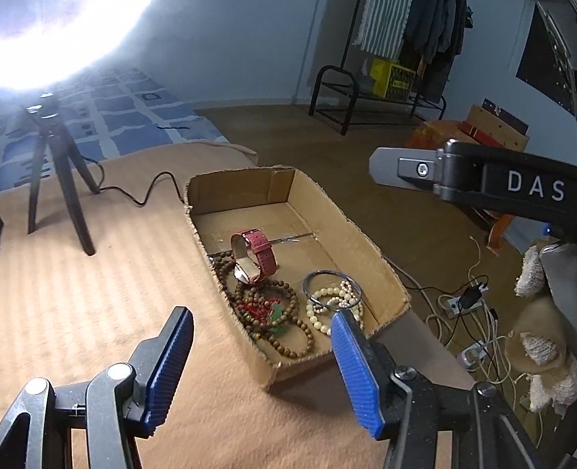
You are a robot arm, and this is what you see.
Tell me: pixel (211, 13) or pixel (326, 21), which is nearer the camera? pixel (211, 13)
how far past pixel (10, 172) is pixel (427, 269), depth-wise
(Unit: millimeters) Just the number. 553
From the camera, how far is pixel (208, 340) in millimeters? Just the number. 270
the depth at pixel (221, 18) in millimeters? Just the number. 1329
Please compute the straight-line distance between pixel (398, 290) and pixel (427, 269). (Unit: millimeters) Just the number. 760
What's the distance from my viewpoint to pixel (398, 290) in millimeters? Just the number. 296
